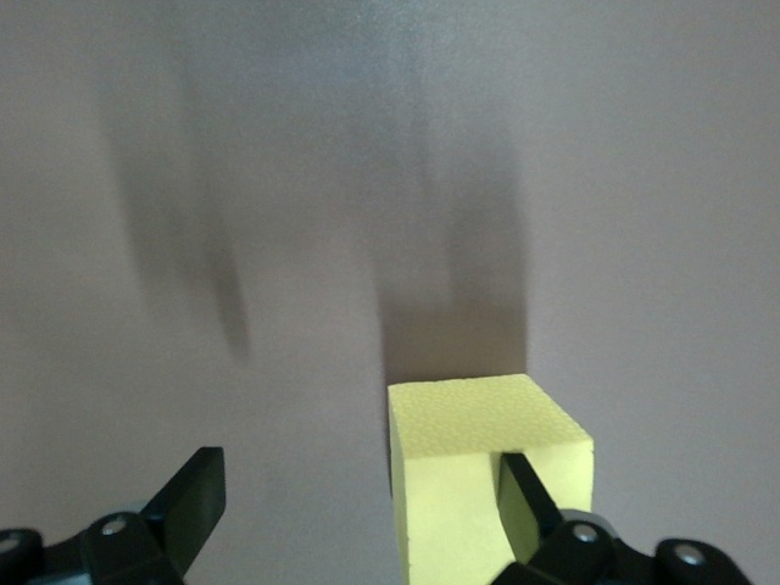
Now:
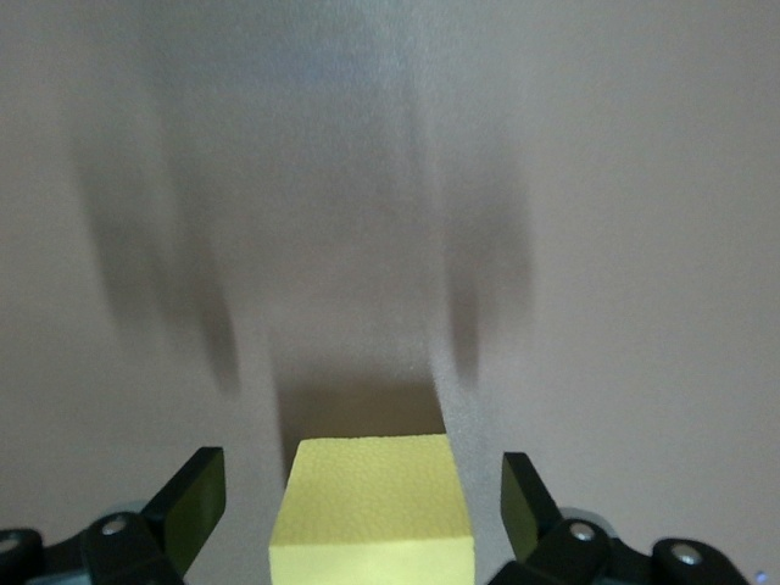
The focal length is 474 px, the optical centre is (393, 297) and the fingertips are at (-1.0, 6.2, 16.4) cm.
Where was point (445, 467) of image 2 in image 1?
[538, 395]
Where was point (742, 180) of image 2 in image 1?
out of view
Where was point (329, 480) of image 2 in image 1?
[434, 411]
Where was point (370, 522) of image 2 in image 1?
[492, 438]
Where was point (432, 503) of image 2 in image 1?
[540, 420]
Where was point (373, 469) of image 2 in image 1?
[471, 402]
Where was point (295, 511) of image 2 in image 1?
[415, 433]
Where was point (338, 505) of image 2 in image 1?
[453, 427]
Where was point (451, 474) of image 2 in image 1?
[546, 400]
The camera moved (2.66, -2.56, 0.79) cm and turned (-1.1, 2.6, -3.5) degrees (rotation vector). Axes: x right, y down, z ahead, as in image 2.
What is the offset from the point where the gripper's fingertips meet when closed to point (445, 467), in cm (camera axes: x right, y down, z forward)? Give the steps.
Same point in image 1: (538, 395)
Lens distortion: small
Corrected for the turn = (538, 395) rotated by (1.1, -2.6, 3.5) degrees = (508, 392)
Parallax in y = 392 - 467 = -75 px
Pixels from centre = 392 - 297 = 95 px
Depth = (focal length × move down - pixels from centre × move ahead) / parallax = (474 × (-2.56) - 95 × 0.79) / (-75) = (-1213.44 - 75.05) / (-75) = -1288.49 / (-75) = 17.2 cm
Right of the camera = (x - centre x) × depth / focal length = (445 - 393) × 17.2 / 474 = 1.9 cm
Down from the camera = (y - centre y) × depth / focal length = (467 - 297) × 17.2 / 474 = 6.2 cm
From the fingertips = (right, down, depth) - fingertips = (1.9, 6.2, 17.2) - (-1.0, 6.2, 16.4) = (2.9, 0.0, 0.8) cm
Between the fingers? maybe
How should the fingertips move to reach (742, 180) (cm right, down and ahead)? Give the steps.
Same point in image 1: out of view, so can't triangulate
Estimated depth ≈ 17.3 cm
Right of the camera ≈ 12.9 cm
Down from the camera ≈ -4.3 cm
From the fingertips = (right, down, depth) - fingertips = (12.9, -4.3, 17.3) - (-1.0, 6.2, 16.4) = (13.9, -10.5, 0.9) cm
Between the fingers? no
